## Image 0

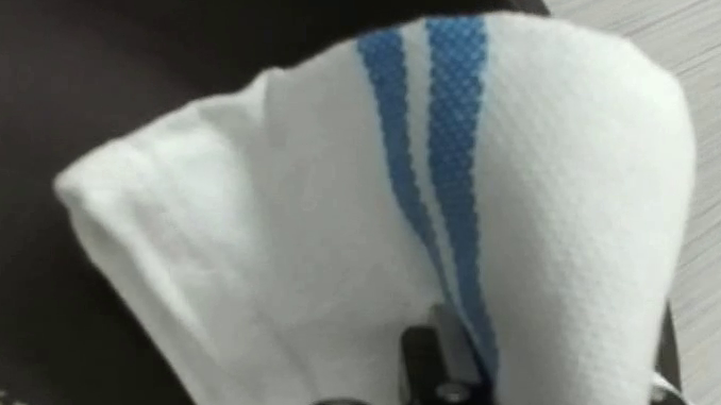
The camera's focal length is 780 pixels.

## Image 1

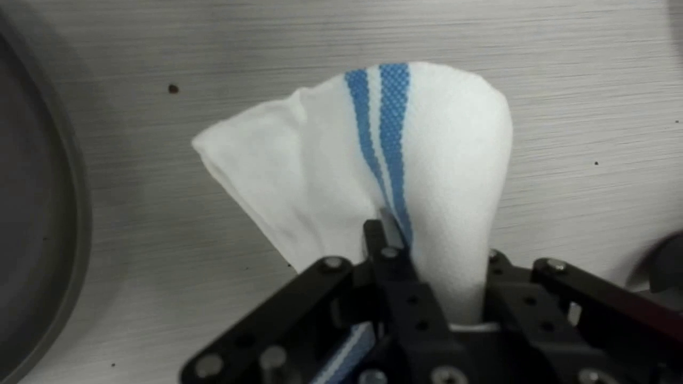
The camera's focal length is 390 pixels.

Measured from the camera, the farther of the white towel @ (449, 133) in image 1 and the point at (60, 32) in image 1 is the point at (60, 32) in image 1.
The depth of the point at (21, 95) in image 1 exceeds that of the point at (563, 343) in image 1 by 14cm.
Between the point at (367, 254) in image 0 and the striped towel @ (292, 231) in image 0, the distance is 2cm.
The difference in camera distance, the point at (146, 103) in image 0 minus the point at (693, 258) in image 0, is -9cm.
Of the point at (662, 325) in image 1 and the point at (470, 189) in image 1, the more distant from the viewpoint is the point at (470, 189) in image 1.
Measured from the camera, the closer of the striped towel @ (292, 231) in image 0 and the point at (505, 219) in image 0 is the point at (505, 219) in image 0.
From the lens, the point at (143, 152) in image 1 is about 25cm away.
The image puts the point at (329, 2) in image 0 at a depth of 18cm.
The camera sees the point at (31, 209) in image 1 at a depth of 25cm.
